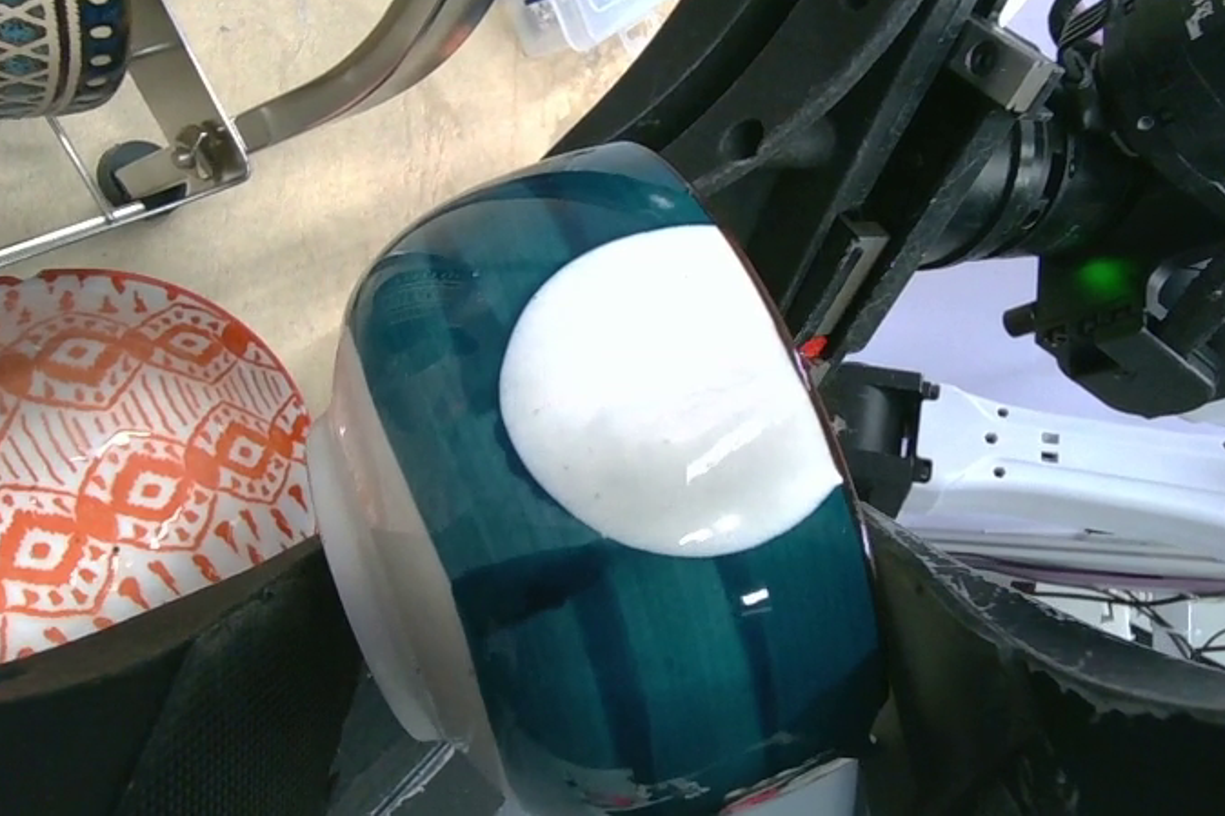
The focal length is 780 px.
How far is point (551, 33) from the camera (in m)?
0.382
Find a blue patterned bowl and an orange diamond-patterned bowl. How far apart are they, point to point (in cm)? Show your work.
Blue patterned bowl: at (595, 544), depth ~ 8.8 cm
Orange diamond-patterned bowl: at (91, 417), depth ~ 22.5 cm
Gap across the image ~ 15.8 cm
Depth gap = 22.5 - 8.8 = 13.7 cm
Straight-line distance = sqrt(gap across the image**2 + depth gap**2) = sqrt(15.8**2 + 13.7**2) = 20.9 cm
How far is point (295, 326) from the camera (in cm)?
29.1
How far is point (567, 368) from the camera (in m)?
0.091
